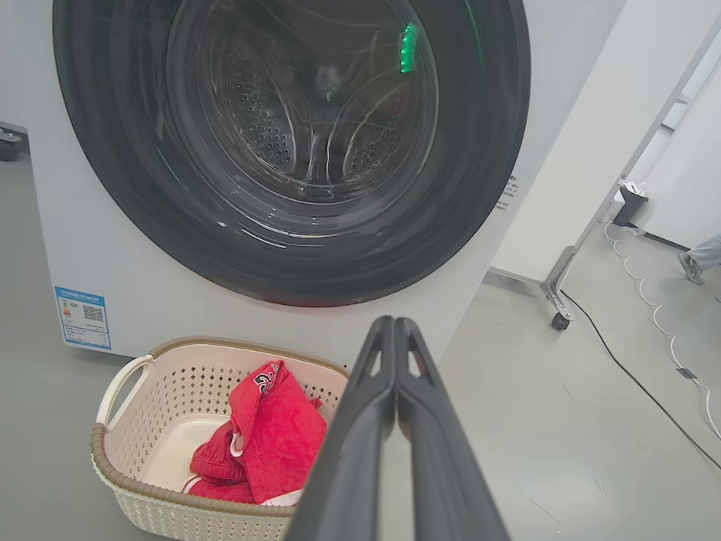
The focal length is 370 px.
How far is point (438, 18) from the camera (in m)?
0.35
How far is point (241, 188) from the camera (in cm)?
44.6
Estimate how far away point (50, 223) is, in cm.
43.6
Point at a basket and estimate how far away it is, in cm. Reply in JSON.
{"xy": [128, 462], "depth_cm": 38.3}
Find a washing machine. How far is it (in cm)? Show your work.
Pixel: (287, 168)
Edge pixels: (34, 180), (533, 180)
Span in pixels = 533 − 34 = 499 px
Physical span ≈ 58.6 cm
Distance = focal length × physical span ÷ span in pixels = 370 × 58.6 ÷ 499 = 43.5 cm
